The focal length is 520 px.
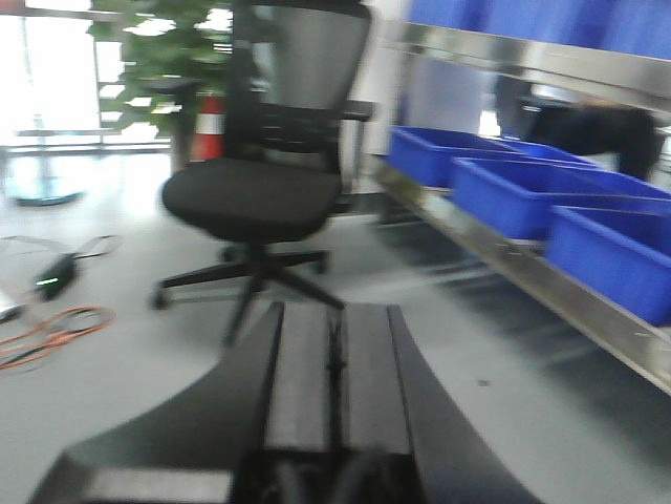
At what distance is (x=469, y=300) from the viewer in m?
1.80

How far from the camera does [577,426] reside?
4.253ft

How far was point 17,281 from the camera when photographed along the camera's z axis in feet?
6.39

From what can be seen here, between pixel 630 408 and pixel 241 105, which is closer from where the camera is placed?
pixel 630 408

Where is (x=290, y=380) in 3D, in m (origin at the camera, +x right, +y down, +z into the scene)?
(-0.006, 0.027, 0.089)

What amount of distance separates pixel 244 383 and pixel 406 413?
2.6 cm

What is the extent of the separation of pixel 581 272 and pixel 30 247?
83.24 inches

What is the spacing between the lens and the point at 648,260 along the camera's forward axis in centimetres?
130.2

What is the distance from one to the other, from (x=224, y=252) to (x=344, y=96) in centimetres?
77.5

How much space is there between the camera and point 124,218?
7.299 feet

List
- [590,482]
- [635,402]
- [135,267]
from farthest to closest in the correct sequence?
[135,267] → [635,402] → [590,482]

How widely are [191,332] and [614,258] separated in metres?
1.19

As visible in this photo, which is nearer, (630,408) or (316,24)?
(630,408)

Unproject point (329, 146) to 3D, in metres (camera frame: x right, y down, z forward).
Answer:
(0.014, -0.333, 2.152)

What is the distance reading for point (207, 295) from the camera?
1.69m

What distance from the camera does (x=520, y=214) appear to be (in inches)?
62.80

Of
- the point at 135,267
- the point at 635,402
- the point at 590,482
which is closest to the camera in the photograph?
the point at 590,482

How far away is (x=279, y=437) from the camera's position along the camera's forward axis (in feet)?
0.25

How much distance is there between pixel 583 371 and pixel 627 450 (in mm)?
293

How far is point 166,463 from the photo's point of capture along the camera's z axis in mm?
61

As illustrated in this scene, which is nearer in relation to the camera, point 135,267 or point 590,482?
point 590,482

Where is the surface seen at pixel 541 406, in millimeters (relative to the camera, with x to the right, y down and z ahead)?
(557, 468, 1350)
